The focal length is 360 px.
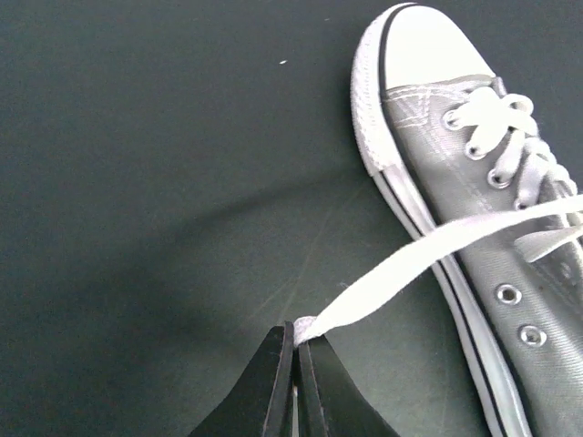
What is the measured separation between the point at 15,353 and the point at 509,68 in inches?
12.86

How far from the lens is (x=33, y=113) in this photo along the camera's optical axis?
15.1 centimetres

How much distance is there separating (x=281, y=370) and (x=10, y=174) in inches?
5.56

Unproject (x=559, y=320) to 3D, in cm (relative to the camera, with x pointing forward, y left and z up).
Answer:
(13.5, -10.3, -3.8)

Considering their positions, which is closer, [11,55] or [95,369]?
[95,369]

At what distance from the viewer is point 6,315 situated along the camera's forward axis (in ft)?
0.420

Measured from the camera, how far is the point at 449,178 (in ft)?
0.510

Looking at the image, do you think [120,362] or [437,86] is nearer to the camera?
[120,362]

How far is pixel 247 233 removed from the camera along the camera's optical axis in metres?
0.163

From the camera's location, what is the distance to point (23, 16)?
162mm

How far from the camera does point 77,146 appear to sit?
0.499 feet

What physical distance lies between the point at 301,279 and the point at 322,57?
12.9 centimetres

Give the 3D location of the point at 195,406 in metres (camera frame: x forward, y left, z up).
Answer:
(0.137, 0.038, -0.072)

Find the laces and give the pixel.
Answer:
(410,267)

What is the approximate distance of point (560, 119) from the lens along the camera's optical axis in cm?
25.4

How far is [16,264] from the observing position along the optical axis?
0.133 meters

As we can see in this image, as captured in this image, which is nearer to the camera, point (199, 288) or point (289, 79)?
point (199, 288)

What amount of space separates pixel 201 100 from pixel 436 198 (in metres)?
0.121
